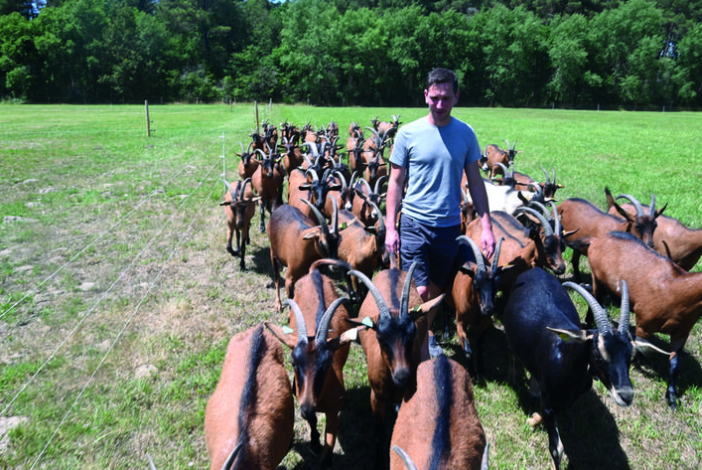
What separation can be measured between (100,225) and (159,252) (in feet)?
7.60

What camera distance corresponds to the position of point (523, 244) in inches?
268

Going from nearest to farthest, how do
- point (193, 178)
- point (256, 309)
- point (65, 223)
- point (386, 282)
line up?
1. point (386, 282)
2. point (256, 309)
3. point (65, 223)
4. point (193, 178)

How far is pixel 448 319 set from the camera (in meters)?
6.56

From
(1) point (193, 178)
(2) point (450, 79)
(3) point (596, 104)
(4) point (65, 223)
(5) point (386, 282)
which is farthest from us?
(3) point (596, 104)

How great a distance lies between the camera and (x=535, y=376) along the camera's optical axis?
429cm

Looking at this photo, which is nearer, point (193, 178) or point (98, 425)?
point (98, 425)

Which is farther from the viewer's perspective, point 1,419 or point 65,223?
point 65,223

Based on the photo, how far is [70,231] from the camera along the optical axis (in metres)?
9.16

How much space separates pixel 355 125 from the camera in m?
21.3

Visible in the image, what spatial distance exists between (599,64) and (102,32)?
3242 inches

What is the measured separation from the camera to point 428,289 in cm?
435

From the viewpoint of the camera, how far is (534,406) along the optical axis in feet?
15.5

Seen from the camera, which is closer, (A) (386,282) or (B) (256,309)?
(A) (386,282)

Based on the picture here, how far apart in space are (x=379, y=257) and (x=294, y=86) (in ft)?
224

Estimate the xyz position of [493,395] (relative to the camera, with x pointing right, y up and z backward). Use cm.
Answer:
(175, -196, -488)

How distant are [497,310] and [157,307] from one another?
565 cm

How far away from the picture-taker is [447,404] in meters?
3.25

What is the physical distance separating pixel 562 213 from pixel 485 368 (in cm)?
502

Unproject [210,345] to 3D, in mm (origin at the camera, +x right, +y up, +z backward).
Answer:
(-1996, -1560, -5665)

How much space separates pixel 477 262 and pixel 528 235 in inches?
101

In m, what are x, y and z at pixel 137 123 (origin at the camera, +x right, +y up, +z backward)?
(-17.27, 8.99, -32.39)

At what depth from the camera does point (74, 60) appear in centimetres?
6417
